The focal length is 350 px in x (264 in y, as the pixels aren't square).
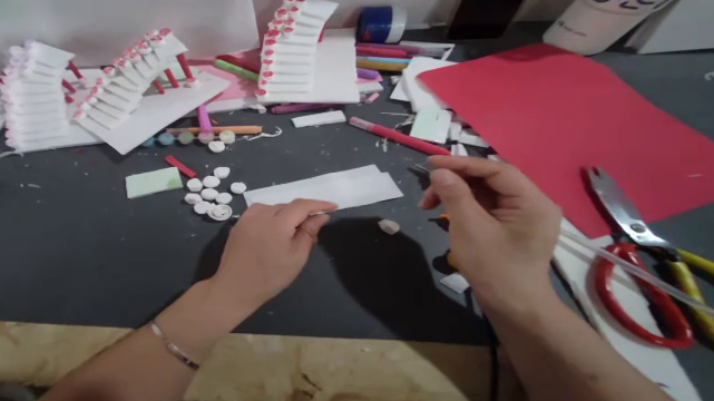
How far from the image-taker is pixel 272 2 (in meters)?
0.446

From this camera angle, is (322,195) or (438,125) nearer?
(322,195)

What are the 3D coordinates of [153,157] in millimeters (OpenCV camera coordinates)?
(-244, -69, 378)

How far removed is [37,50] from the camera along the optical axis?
1.091ft

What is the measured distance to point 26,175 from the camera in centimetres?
34.0

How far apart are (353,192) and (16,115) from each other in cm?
45.1

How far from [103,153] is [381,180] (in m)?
0.346

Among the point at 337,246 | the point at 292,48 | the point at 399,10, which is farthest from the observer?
the point at 399,10

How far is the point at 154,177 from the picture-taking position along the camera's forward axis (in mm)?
362

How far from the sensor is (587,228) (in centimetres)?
42.0

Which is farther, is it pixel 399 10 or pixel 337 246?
pixel 399 10

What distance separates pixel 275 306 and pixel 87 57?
50.6 centimetres

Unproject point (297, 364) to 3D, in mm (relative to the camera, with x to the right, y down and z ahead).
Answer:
(-52, 185, 313)

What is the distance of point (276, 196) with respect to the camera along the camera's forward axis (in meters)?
0.381

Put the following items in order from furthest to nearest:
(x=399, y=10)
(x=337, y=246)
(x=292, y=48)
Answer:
1. (x=399, y=10)
2. (x=292, y=48)
3. (x=337, y=246)

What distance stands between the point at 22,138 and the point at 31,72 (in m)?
0.117

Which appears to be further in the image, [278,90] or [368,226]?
[278,90]

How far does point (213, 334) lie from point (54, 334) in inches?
6.75

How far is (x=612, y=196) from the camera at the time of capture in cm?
43.3

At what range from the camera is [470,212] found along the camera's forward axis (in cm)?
27.4

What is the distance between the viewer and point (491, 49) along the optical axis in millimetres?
550

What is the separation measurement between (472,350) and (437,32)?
51.4cm

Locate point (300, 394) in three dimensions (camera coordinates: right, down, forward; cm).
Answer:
(-4.8, 20.9, 30.2)
